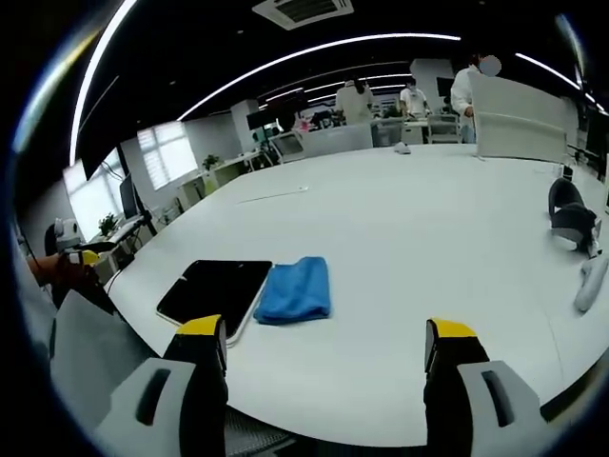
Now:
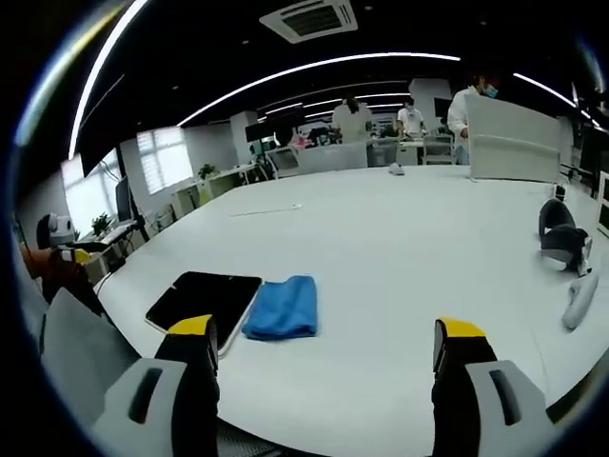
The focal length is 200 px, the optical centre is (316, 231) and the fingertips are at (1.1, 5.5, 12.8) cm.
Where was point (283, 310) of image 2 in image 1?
[294, 295]
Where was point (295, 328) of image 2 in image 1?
[308, 311]
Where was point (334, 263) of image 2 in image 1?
[344, 243]
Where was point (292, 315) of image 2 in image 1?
[304, 299]
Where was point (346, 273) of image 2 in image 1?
[357, 253]
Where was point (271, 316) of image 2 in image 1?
[282, 301]
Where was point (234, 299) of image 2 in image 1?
[244, 285]
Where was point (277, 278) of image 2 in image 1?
[288, 260]
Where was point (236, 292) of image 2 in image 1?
[246, 279]
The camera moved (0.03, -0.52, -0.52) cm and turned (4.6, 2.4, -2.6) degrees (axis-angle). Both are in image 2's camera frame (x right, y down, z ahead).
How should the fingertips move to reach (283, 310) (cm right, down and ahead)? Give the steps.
Match in image 1: (294, 295)
Lens distortion: small
Corrected for the turn = (294, 295) rotated by (-4.6, -2.4, 2.6) degrees = (281, 312)
Shift in x = 281 - 283 = -2 px, too small to triangulate
Depth by eye: about 24.4 cm
Right of the camera: about -4.3 cm
Down from the camera: about 10.3 cm
From the fingertips = (right, down, depth) - fingertips = (-4.3, 10.3, 24.4) - (1.1, 5.5, 12.8) = (-5.4, 4.8, 11.6) cm
Is that point where the fingertips would close? no
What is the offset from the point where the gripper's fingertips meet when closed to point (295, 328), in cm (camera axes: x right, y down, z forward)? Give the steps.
Match in image 1: (308, 311)
Lens distortion: small
Corrected for the turn = (308, 311) rotated by (-4.6, -2.4, 2.6) degrees = (295, 330)
Shift in y = 330 - 328 = 2 px, too small to triangulate
Depth by eye: about 21.8 cm
Right of the camera: about -2.5 cm
Down from the camera: about 11.7 cm
From the fingertips = (right, down, depth) - fingertips = (-2.5, 11.7, 21.8) - (1.1, 5.5, 12.8) = (-3.6, 6.2, 9.0) cm
Is that point where the fingertips would close? no
